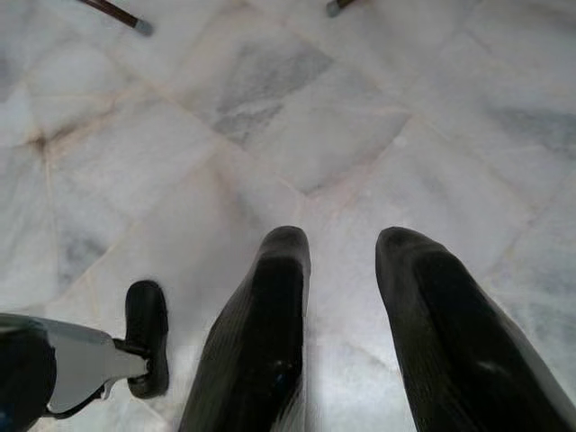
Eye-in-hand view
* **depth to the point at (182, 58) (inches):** 28
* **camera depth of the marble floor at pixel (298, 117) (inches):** 27
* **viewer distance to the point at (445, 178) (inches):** 26
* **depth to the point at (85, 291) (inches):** 26
